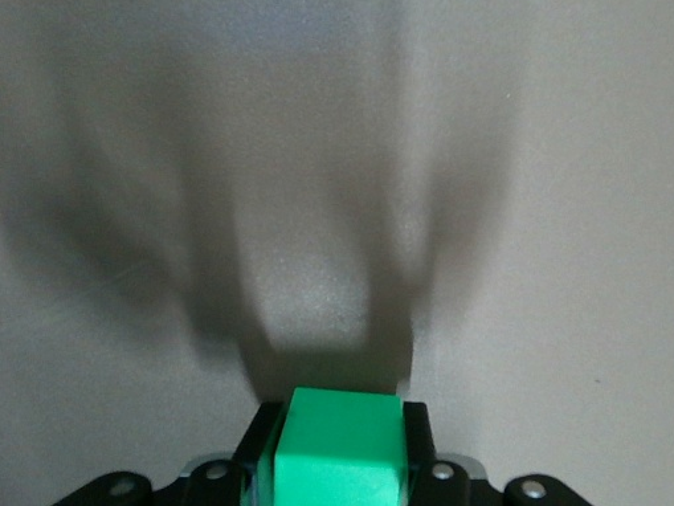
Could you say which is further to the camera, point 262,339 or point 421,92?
point 262,339

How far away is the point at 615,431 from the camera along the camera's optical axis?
17.8cm

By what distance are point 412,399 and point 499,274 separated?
2.04 inches

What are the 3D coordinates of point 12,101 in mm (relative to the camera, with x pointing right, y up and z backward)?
(-82, 38, -136)

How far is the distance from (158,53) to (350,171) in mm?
57

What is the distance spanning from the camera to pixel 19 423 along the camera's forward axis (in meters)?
0.17

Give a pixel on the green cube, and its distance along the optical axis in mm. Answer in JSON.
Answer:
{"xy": [337, 493], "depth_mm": 133}

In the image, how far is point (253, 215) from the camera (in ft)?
0.48

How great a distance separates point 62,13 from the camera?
0.422ft

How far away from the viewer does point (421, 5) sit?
12.8 centimetres

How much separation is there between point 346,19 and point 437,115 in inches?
1.34

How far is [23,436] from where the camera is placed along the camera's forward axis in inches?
6.76

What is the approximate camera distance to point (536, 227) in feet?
0.49

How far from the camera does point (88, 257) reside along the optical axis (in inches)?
5.95

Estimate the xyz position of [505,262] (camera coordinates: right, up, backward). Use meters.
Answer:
(0.051, -0.003, -0.154)

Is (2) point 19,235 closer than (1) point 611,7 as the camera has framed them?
No

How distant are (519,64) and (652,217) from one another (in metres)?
0.06
